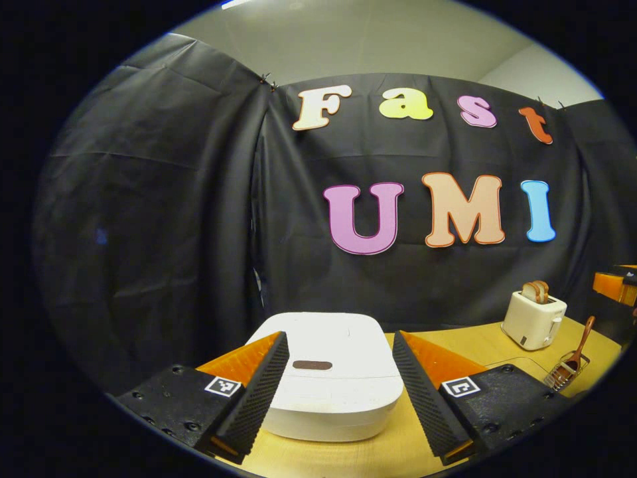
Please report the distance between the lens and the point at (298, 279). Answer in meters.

Around 0.843 m

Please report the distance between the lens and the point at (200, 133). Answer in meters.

Around 0.565 m

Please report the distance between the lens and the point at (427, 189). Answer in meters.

Around 0.683 m

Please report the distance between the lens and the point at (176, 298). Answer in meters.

Around 0.495 m

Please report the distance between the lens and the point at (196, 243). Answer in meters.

Around 0.595 m

